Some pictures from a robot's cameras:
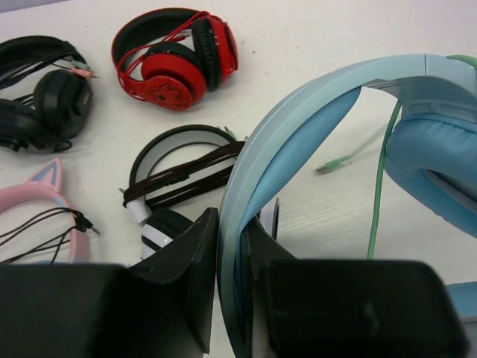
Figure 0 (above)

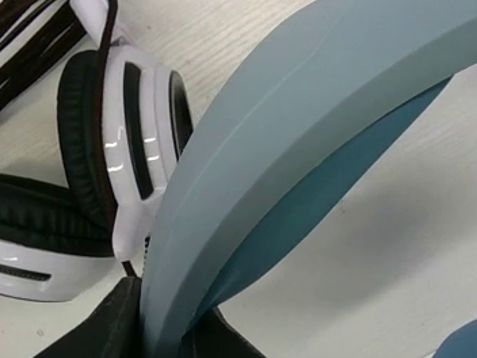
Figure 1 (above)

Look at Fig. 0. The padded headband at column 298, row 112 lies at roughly 11 centimetres from the camera.
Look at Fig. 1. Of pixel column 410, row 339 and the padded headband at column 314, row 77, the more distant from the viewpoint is pixel column 410, row 339.
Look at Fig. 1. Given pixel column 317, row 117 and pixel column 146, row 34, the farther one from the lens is pixel column 146, row 34.
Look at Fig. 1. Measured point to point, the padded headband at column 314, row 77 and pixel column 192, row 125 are 24 centimetres apart.
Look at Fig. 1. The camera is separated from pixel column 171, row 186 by 11 centimetres.
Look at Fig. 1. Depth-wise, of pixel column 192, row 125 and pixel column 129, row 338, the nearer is pixel column 129, row 338.
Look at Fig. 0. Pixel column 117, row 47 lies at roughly 42 centimetres from the camera.
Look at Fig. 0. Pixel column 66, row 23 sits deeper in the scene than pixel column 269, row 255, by 40 centimetres.
